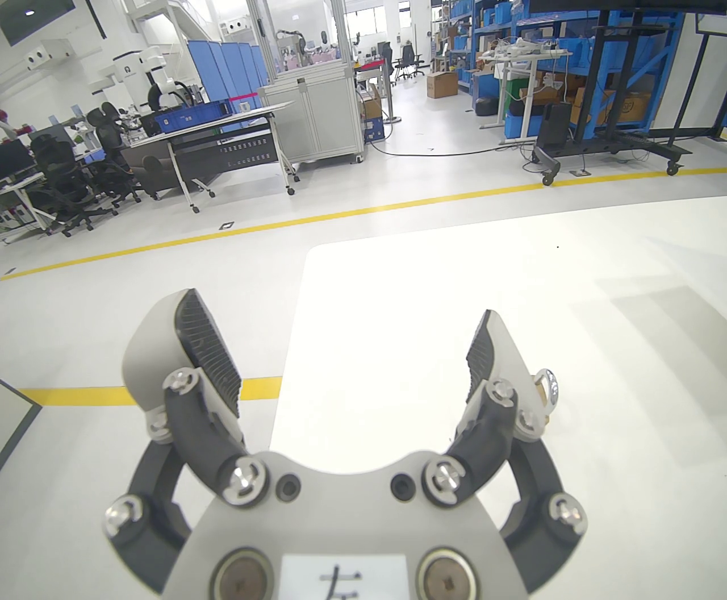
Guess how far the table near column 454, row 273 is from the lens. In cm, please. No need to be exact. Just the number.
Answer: 41
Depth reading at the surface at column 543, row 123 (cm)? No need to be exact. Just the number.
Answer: 193
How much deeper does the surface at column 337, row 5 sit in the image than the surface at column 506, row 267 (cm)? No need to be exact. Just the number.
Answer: 181
